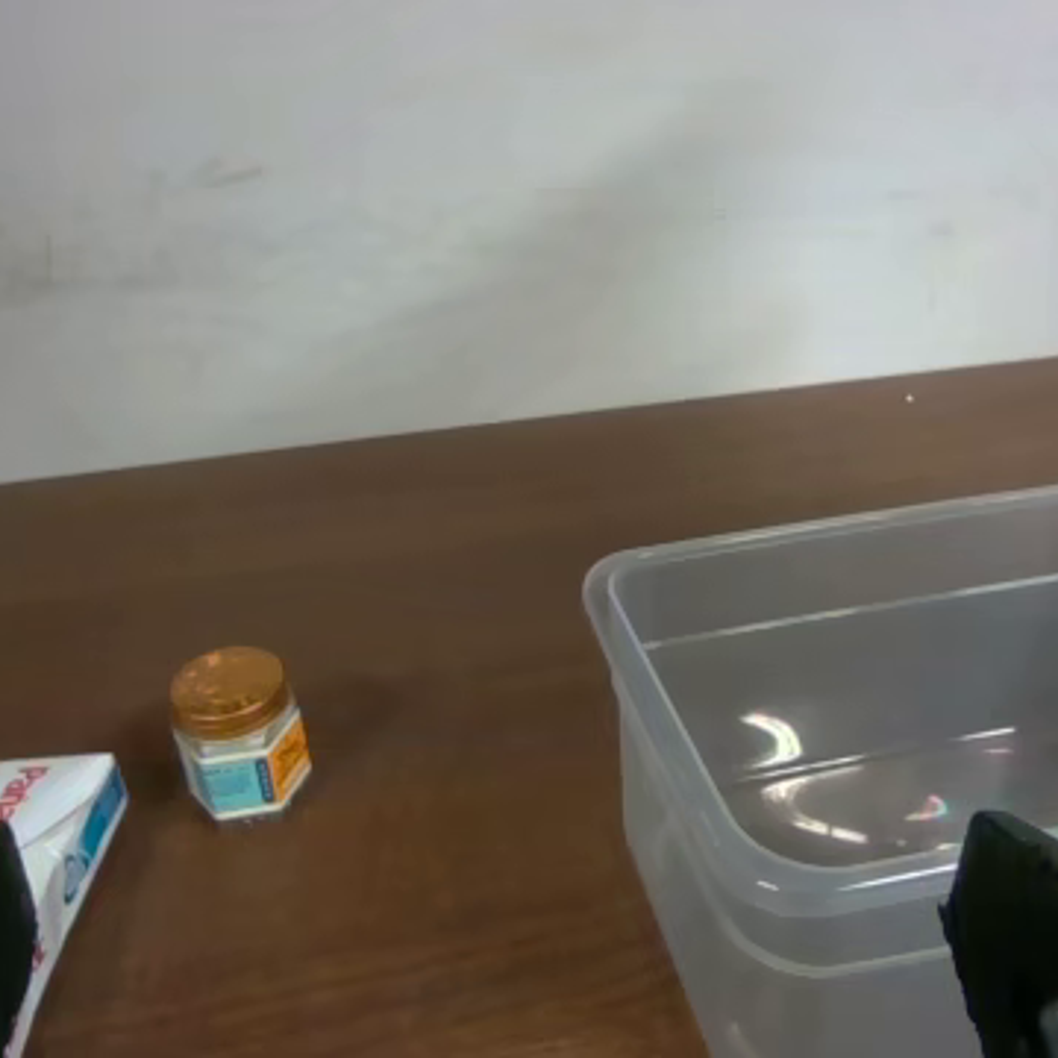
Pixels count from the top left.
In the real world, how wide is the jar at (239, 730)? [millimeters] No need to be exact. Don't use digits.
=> forty millimetres
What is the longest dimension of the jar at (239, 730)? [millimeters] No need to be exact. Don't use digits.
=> fifty-nine millimetres
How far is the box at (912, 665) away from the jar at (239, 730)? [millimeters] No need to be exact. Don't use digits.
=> two hundred twenty-eight millimetres
